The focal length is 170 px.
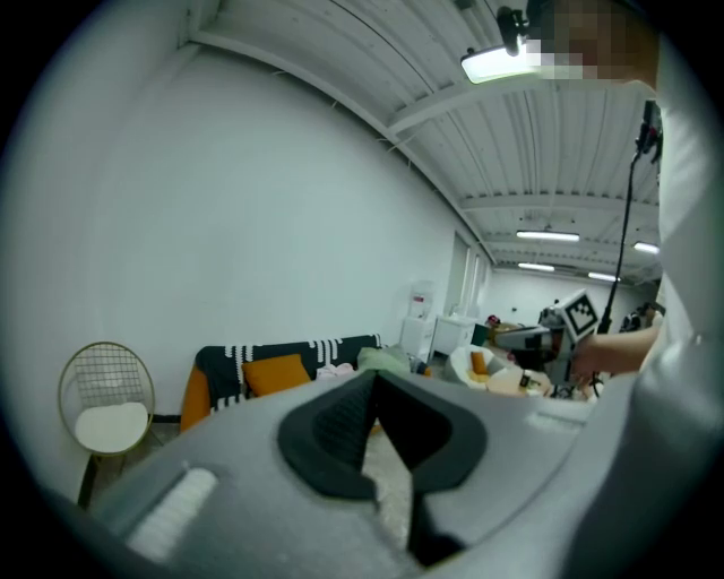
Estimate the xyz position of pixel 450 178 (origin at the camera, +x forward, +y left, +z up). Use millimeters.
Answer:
(1992, -1159, 1526)

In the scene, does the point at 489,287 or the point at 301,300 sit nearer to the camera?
the point at 301,300

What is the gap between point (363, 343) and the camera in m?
1.593

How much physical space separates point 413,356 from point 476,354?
126.3 centimetres

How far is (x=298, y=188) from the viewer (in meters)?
1.063

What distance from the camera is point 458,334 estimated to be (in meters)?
2.427

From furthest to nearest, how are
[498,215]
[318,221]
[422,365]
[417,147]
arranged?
[498,215], [417,147], [422,365], [318,221]

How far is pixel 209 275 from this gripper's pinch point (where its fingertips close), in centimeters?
115.8

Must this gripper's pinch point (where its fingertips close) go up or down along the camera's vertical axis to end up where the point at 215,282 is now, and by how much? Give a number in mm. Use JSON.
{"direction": "up", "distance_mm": 86}

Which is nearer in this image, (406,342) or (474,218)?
(406,342)

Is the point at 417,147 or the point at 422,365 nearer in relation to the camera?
the point at 422,365

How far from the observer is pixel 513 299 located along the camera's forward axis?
4.635 metres

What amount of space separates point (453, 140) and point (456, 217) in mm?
1571

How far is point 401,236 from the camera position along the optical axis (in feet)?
5.984

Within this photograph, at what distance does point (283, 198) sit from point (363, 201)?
27.75 inches

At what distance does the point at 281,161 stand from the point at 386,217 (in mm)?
1065

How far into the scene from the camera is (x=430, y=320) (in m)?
1.935

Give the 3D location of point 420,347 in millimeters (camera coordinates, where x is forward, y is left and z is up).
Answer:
(1843, -606, -688)

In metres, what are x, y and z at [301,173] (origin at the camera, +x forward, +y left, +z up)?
(1.055, 0.475, 0.827)

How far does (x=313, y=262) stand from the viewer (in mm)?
1236

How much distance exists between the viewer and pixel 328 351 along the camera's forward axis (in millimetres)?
1330

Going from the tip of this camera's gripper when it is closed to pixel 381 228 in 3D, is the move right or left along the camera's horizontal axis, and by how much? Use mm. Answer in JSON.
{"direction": "right", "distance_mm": 135}

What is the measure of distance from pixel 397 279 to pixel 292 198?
4.282 feet

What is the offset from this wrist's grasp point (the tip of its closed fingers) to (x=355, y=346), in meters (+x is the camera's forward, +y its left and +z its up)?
(1.407, 0.113, -0.490)

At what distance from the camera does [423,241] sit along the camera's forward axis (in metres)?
2.123

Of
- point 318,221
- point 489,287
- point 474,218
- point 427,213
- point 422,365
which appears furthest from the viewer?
point 489,287

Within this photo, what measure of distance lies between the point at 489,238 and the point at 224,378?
485.0cm
